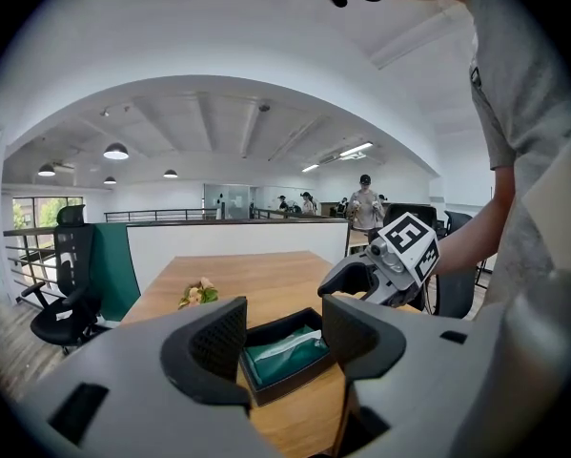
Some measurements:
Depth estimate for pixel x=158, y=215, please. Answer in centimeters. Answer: Around 449.7 cm.
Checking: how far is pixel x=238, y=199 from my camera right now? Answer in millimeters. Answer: The camera is 5213 mm from pixel x=238, y=199.
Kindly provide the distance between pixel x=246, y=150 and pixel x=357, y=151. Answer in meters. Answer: 3.792 m
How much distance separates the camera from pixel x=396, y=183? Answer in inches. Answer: Looks like 139.7 in.
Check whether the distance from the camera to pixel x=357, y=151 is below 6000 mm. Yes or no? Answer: Yes.
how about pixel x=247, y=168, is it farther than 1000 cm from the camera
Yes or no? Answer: No.
